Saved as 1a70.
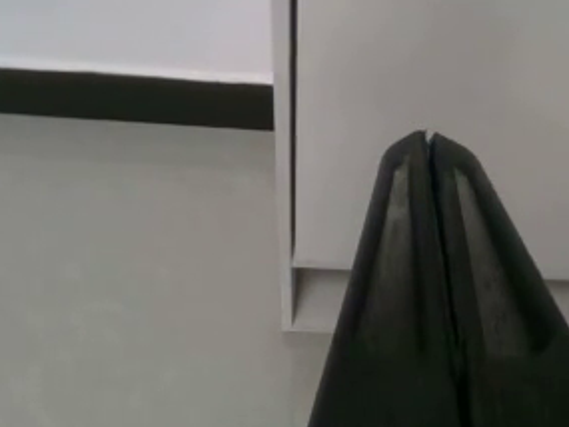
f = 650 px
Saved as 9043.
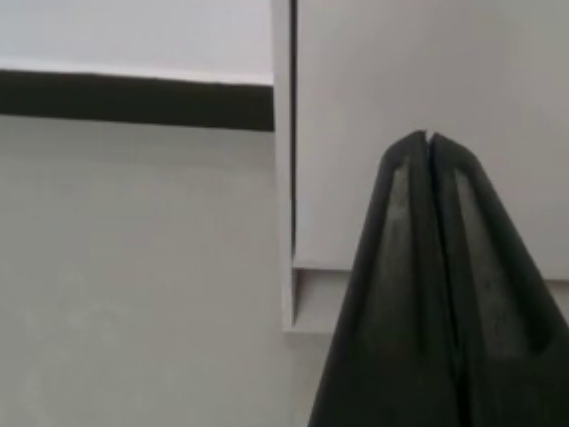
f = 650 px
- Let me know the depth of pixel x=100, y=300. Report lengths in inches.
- Pixel x=100, y=300 lies at roughly 21.2 inches from the camera.
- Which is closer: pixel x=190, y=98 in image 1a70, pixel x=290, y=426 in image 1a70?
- Looking at pixel x=190, y=98 in image 1a70 and pixel x=290, y=426 in image 1a70, the camera sits closer to pixel x=290, y=426 in image 1a70.
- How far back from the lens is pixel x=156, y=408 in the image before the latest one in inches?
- The distance between the camera and pixel x=156, y=408 in the image before the latest one comes out to 19.5 inches.
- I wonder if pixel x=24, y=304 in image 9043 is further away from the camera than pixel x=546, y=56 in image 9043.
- Yes
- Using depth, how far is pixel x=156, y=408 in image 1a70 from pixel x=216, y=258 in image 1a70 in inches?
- A string stretched from pixel x=156, y=408 in image 1a70 to pixel x=216, y=258 in image 1a70 would measure 4.9 inches.
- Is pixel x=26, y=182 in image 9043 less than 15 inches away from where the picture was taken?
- No
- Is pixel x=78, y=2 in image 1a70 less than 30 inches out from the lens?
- Yes
